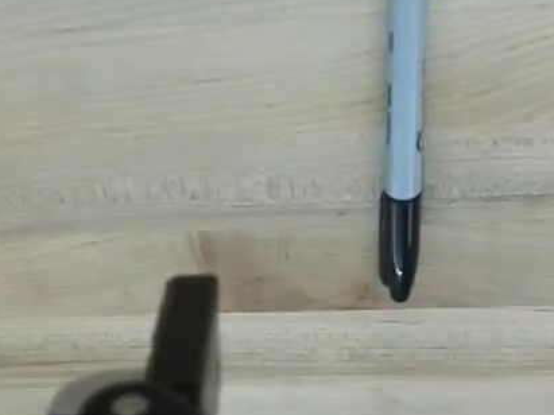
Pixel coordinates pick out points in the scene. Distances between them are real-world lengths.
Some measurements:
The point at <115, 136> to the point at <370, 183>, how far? Approximately 90 mm
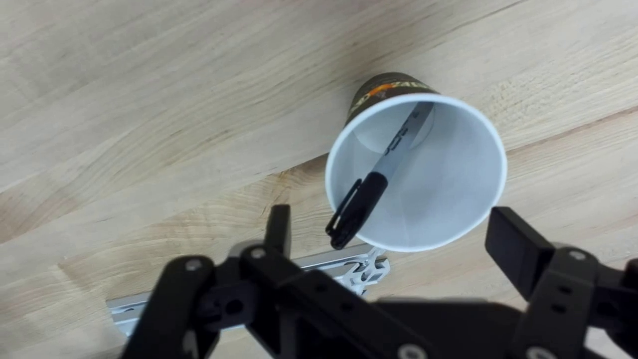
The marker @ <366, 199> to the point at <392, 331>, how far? Approximately 123 mm
